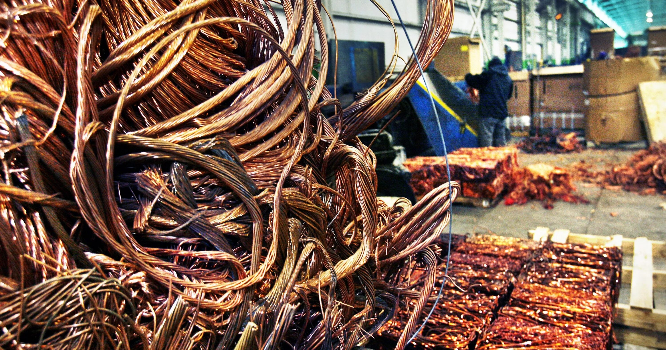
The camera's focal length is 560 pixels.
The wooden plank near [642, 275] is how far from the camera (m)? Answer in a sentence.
The image puts the wooden plank near [642, 275] at a depth of 4.89 m.

